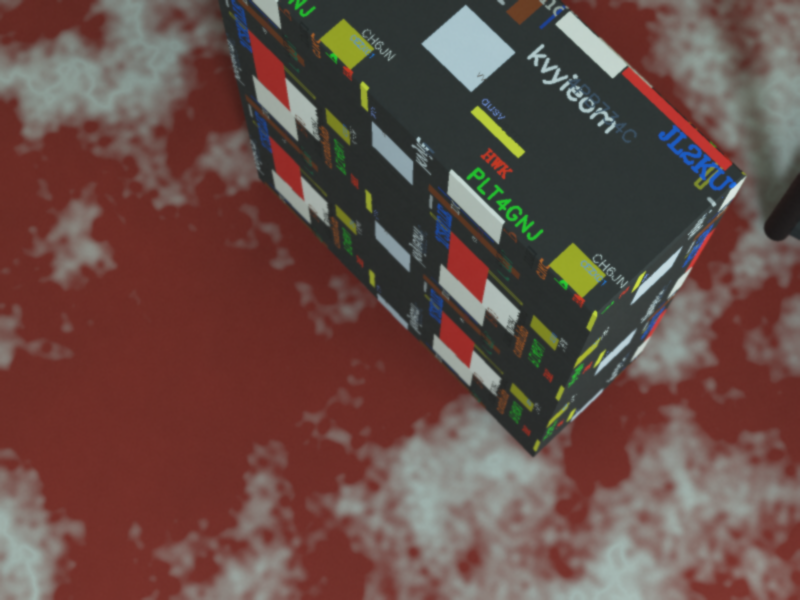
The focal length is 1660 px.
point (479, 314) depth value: 0.55 meters.
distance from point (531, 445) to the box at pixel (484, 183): 0.20 meters.
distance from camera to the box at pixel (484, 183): 0.46 meters.
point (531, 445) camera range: 0.64 meters.
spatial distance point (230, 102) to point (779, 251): 0.23 meters.
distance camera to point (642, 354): 0.67 meters.
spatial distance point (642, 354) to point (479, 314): 0.14 meters.
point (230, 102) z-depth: 0.70 meters.
